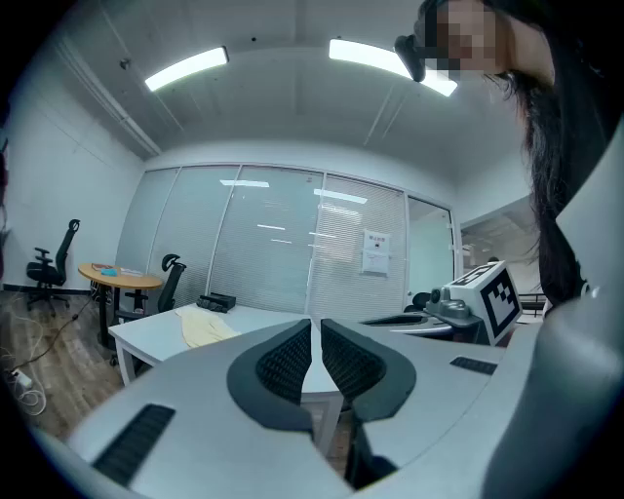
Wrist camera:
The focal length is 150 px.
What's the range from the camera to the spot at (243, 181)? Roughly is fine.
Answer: 5 feet
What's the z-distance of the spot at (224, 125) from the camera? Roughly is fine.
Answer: 6 feet
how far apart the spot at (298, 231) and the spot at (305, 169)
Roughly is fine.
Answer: 3 feet
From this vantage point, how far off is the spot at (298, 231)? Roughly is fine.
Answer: 5 feet
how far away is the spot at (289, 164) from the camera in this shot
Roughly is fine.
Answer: 6 feet
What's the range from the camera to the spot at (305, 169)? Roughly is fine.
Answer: 5 feet
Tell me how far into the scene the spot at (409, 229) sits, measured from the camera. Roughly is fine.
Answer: 5 feet
